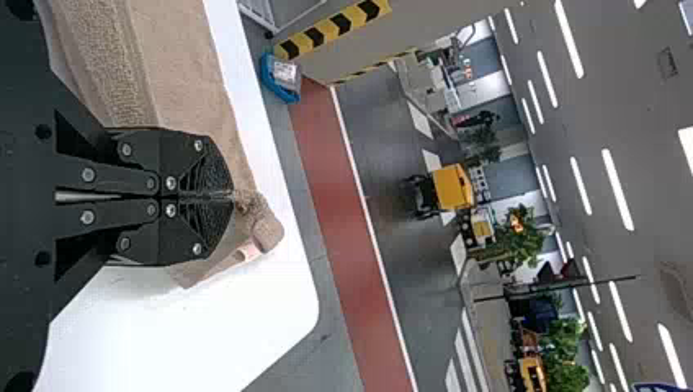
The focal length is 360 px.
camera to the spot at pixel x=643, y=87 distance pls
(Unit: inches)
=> The spot at pixel x=643, y=87 appears at a camera distance of 142.9 inches.
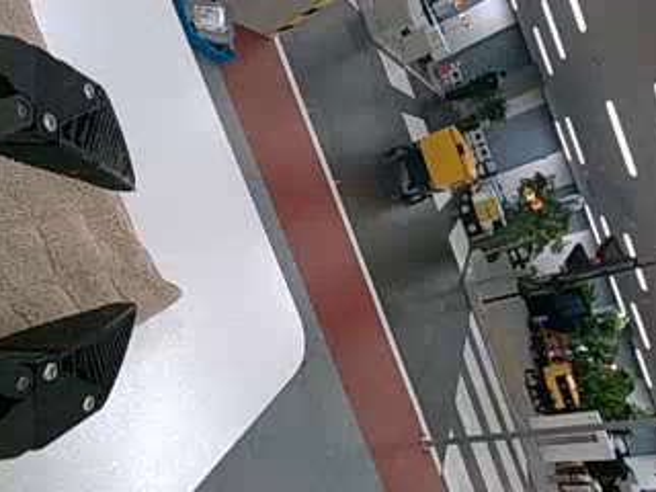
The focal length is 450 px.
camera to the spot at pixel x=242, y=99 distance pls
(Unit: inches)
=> The spot at pixel x=242, y=99 appears at a camera distance of 87.1 inches.
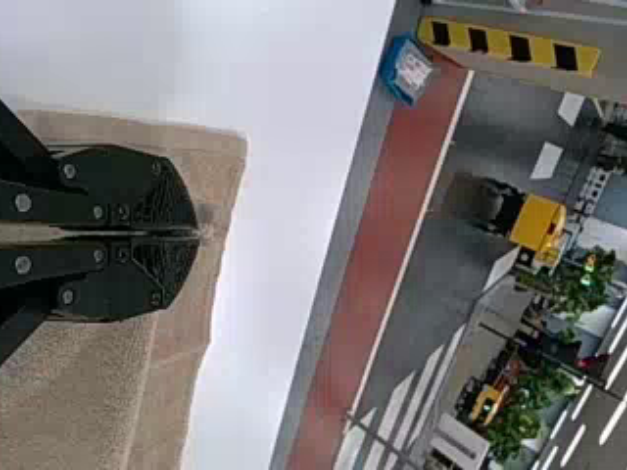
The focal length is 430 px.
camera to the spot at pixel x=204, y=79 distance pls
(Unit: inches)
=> The spot at pixel x=204, y=79 appears at a camera distance of 12.8 inches.
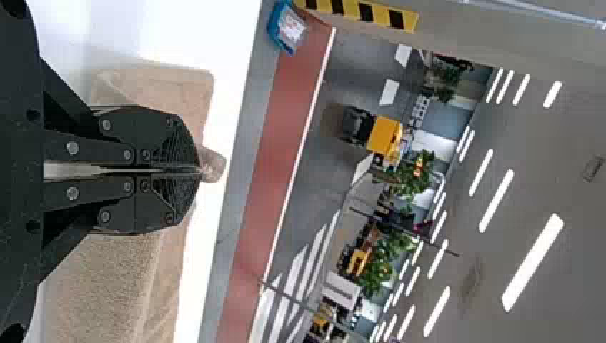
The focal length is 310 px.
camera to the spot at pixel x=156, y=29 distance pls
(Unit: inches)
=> The spot at pixel x=156, y=29 appears at a camera distance of 12.8 inches.
